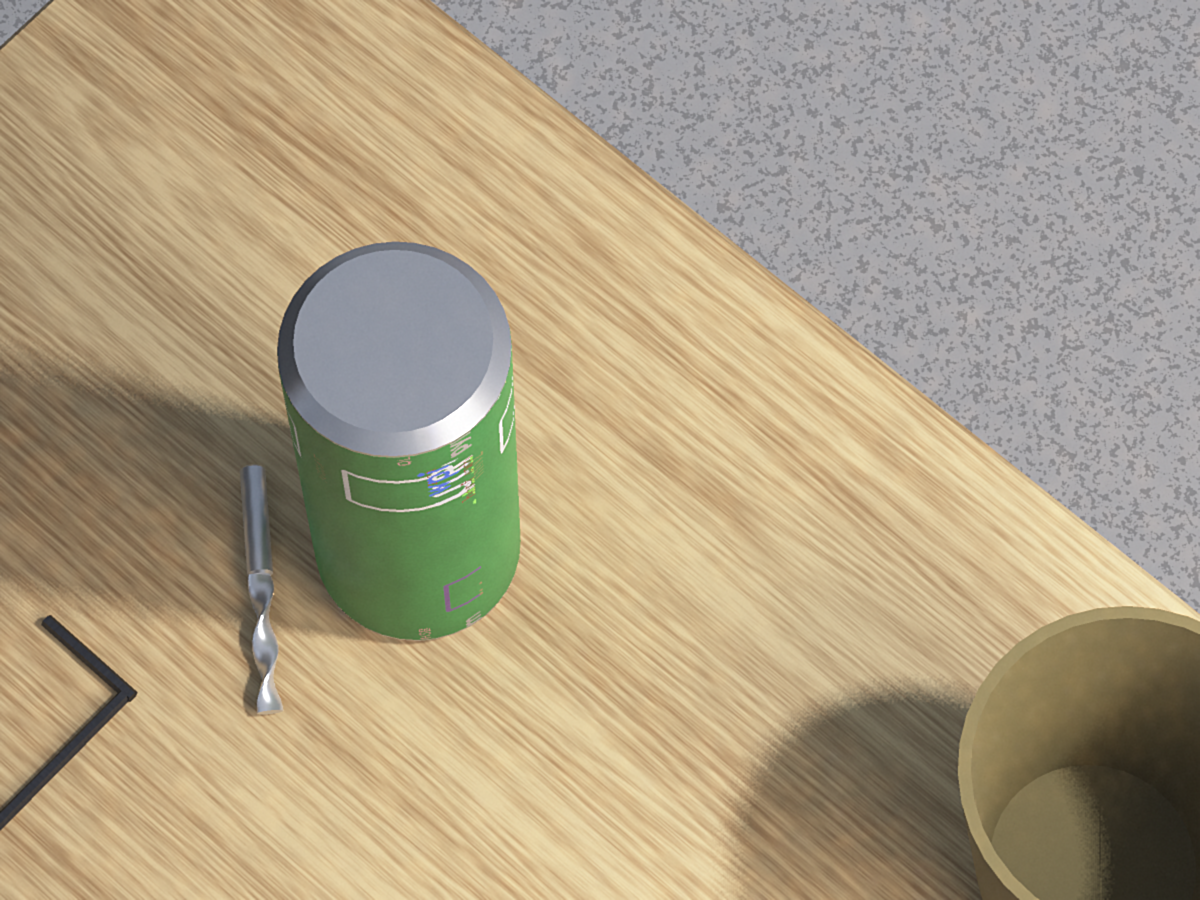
Q1. What's the as-the-crow-flies distance from the point at (304, 385) to the can at (404, 437)?
A1. The vector from the point at (304, 385) to the can at (404, 437) has a length of 2.6 centimeters.

Q2. Which is nearer in depth, the point at (1188, 821) or the point at (1187, 591)?
A2. Weighing the point at (1188, 821) against the point at (1187, 591) for camera distance, the nearer is the point at (1188, 821).

Q3. Give an estimate of the distance between the point at (423, 240) and the point at (705, 160).
A3. The real-world distance between the point at (423, 240) and the point at (705, 160) is approximately 84.5 centimeters.

Q4. Which is at less depth: the point at (304, 385) or the point at (443, 245)?
A4. Comparing the point at (304, 385) with the point at (443, 245), the nearer to the camera is the point at (304, 385).

Q5. Is distance camera to the can at (404, 437) smaller than 200 centimeters? True or false?
A5. True.

Q6. Relative to the camera, is the point at (638, 719) nearer than the point at (705, 160)? True or false?
A6. True.

